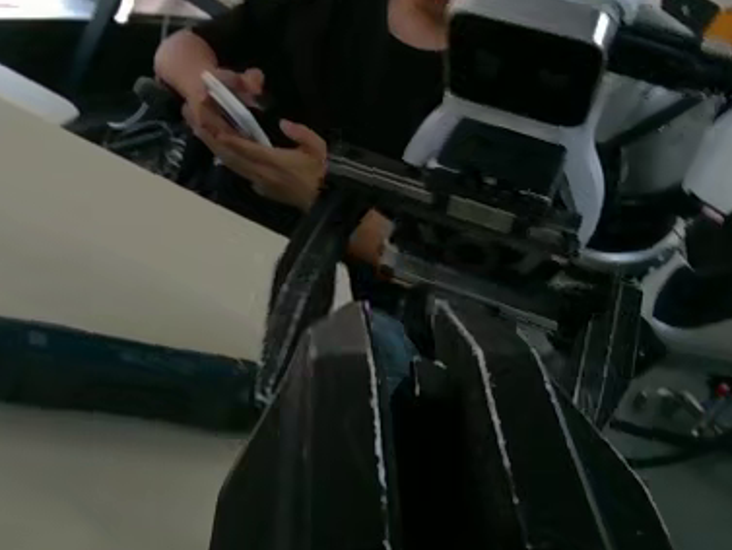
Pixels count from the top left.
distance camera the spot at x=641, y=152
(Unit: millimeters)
~237 millimeters
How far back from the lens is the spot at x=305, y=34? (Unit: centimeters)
~94.4 centimeters
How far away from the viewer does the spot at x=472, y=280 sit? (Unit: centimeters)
~23.0 centimeters
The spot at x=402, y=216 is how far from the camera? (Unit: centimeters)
~22.3 centimeters
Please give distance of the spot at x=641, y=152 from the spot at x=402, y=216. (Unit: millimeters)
~78 millimeters
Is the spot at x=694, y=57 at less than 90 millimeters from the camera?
no
